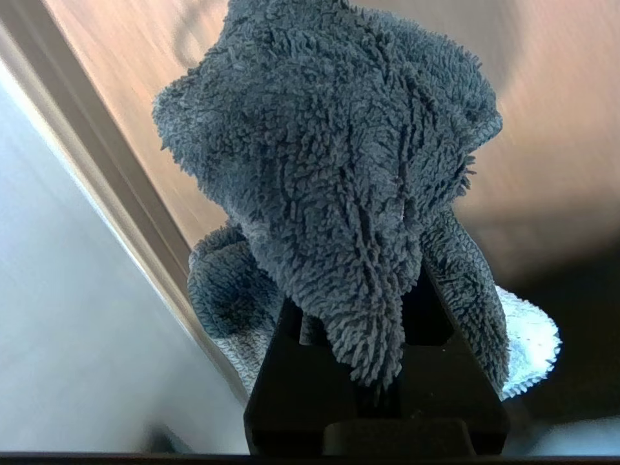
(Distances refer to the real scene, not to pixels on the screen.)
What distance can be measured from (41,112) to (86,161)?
0.178 feet

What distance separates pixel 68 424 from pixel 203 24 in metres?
0.357

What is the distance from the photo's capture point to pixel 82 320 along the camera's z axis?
1.254 feet

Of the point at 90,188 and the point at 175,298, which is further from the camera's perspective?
the point at 175,298

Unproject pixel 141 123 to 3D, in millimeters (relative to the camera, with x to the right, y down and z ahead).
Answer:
(-173, -111, 437)

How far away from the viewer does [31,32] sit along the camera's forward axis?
346 mm

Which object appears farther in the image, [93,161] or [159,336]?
[159,336]

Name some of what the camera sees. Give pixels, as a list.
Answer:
- cloth (343, 168)

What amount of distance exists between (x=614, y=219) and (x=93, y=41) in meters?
0.583

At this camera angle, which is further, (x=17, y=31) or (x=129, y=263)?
(x=129, y=263)

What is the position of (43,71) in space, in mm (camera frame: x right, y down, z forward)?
(-220, -133, 352)

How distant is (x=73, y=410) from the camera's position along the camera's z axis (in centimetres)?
35.8

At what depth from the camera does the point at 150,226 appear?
475 mm

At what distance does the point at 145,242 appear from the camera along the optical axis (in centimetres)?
46.5

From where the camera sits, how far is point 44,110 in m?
0.356

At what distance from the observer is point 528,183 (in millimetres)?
466

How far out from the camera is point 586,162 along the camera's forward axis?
444 millimetres

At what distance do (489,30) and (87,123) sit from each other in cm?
37.0
